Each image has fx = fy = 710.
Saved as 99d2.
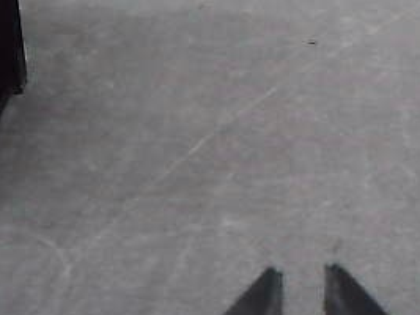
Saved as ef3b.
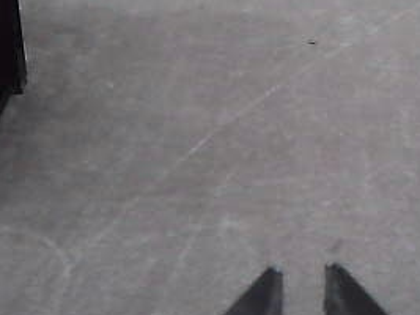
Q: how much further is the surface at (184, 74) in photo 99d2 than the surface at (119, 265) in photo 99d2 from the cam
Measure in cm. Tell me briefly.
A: The gap is 12.2 centimetres.
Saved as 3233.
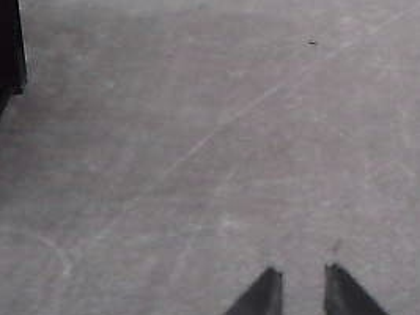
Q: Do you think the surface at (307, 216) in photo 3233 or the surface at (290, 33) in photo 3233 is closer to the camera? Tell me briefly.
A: The surface at (307, 216) in photo 3233 sits closer.
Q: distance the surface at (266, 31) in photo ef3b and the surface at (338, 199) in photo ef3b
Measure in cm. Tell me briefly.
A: About 17.0 centimetres apart.
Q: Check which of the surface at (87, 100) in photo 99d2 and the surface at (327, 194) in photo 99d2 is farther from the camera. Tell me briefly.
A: the surface at (87, 100) in photo 99d2
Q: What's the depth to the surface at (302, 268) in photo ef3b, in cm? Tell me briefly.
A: 29.1 centimetres, roughly.
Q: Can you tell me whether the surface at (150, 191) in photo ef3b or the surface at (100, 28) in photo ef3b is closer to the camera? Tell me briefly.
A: The surface at (150, 191) in photo ef3b is nearer the lens.
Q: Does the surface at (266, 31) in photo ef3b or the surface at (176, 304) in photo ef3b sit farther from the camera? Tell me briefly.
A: That would be the surface at (266, 31) in photo ef3b.
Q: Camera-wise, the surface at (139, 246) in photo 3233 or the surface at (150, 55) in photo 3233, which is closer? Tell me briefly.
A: The nearer one is the surface at (139, 246) in photo 3233.
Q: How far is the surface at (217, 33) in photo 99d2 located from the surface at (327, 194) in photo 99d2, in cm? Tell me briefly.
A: About 16.6 centimetres apart.
